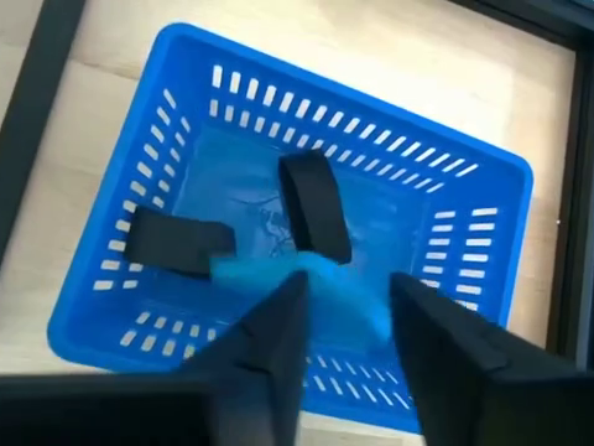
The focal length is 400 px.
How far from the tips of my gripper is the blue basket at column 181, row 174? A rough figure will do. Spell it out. Four inches.
